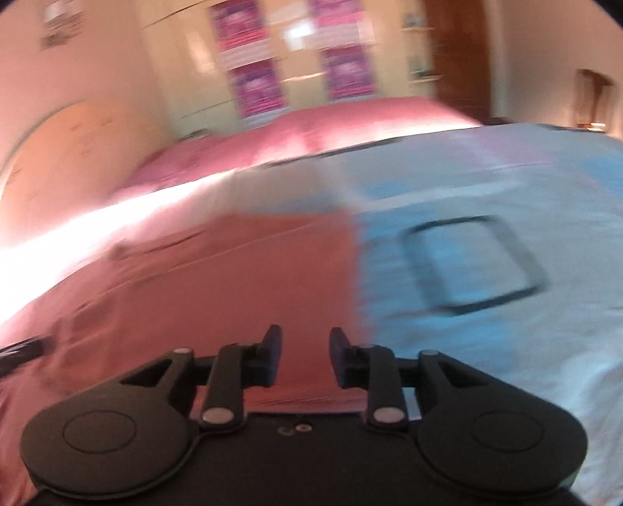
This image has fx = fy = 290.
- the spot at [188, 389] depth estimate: 0.077m
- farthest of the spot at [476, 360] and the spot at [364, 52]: the spot at [364, 52]
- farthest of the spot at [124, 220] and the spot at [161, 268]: the spot at [124, 220]
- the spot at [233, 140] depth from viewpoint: 1.599m
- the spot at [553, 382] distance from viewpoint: 0.133m
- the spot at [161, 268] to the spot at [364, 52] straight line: 2.401m
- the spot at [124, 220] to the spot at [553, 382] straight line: 0.591m
